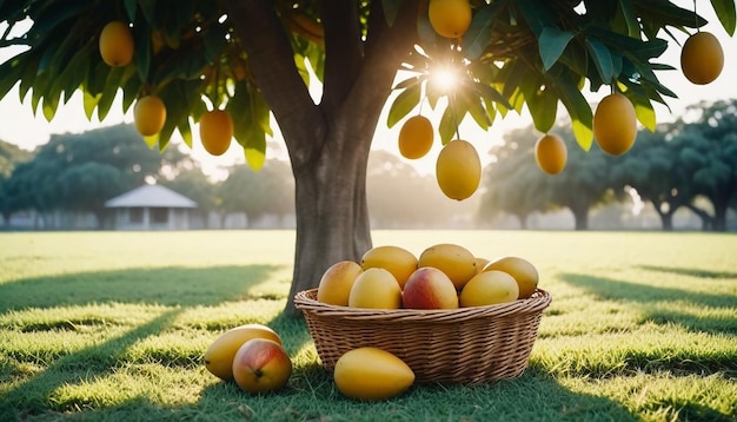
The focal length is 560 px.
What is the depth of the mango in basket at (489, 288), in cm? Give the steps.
Endpoints: (459, 295), (519, 288)
Actual size ≈ 23.3 cm
Size in the image = sqrt((519 - 459)^2 + (295 - 288)^2) = 60 px
Depth = focal length * actual size / size in the image = 560 * 23.3 / 60 = 217.5 cm
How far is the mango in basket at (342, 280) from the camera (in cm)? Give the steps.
Endpoints: (348, 260), (329, 304)
Actual size ≈ 19.6 cm
Size in the image = sqrt((348 - 329)^2 + (304 - 260)^2) = 48 px
Depth = focal length * actual size / size in the image = 560 * 19.6 / 48 = 228.7 cm
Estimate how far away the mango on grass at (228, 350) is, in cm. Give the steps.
Endpoints: (209, 371), (269, 327)
Actual size ≈ 29.1 cm
Size in the image = sqrt((269 - 209)^2 + (371 - 327)^2) = 74 px
Depth = focal length * actual size / size in the image = 560 * 29.1 / 74 = 220.2 cm
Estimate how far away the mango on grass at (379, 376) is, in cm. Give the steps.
Endpoints: (333, 375), (415, 375)
Actual size ≈ 28.5 cm
Size in the image = 415 - 333 = 82 px
Depth = focal length * actual size / size in the image = 560 * 28.5 / 82 = 194.6 cm
